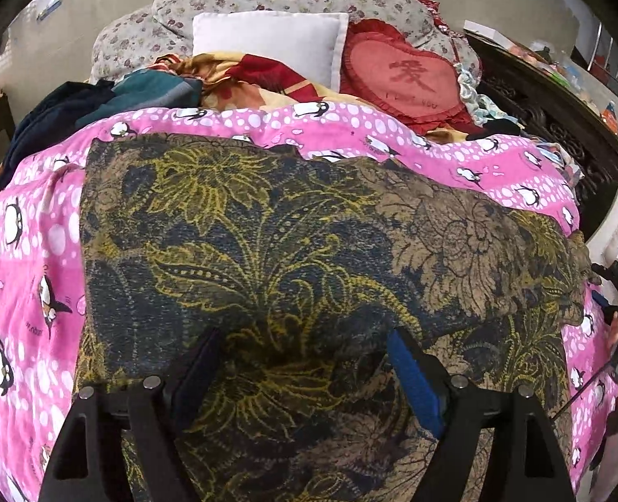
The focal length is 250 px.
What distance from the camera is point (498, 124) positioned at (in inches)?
18.20

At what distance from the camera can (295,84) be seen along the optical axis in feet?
1.406

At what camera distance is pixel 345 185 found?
16.6 cm

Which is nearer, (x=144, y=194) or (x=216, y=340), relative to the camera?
(x=216, y=340)

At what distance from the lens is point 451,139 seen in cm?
45.7

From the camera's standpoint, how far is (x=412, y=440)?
0.359 ft

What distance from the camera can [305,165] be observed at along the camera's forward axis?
0.174 meters

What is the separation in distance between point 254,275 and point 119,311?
0.260 feet

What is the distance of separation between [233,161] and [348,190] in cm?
7.9

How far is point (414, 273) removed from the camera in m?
0.144

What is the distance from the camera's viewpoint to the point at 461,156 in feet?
1.274

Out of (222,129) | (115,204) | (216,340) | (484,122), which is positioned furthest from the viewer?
(484,122)

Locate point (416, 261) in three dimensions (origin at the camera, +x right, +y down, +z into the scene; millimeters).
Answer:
(66, 6, 146)

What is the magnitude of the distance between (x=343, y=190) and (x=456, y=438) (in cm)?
14.8

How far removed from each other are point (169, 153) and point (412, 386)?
0.616ft

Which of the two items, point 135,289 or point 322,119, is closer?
point 135,289

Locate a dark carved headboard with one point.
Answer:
(555, 120)

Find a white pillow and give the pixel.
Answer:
(267, 38)

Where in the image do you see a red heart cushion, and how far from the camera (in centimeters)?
(403, 79), 50.9 centimeters

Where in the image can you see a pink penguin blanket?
(28, 248)

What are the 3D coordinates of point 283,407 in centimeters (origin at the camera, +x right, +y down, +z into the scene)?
(-1.3, 8.3, 11.6)
